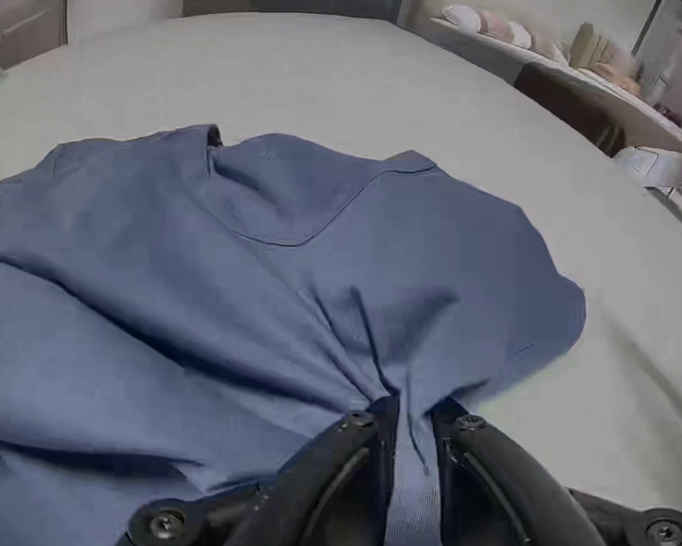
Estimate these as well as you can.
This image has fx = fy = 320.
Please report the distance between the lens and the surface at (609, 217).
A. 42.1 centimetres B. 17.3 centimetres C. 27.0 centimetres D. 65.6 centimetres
C. 27.0 centimetres
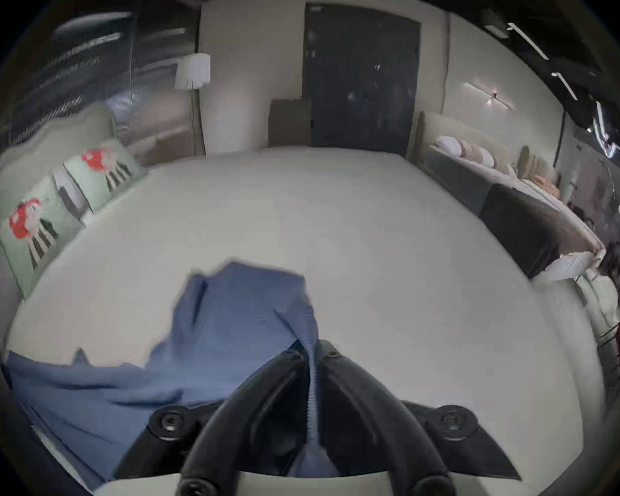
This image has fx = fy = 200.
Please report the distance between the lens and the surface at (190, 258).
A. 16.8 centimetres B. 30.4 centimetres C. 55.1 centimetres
B. 30.4 centimetres
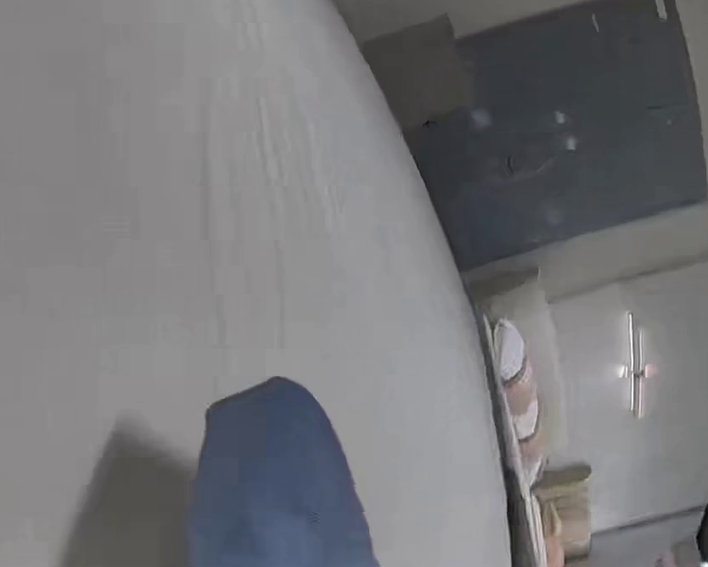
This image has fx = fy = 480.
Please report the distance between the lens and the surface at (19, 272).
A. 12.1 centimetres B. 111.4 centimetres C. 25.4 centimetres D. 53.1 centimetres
A. 12.1 centimetres
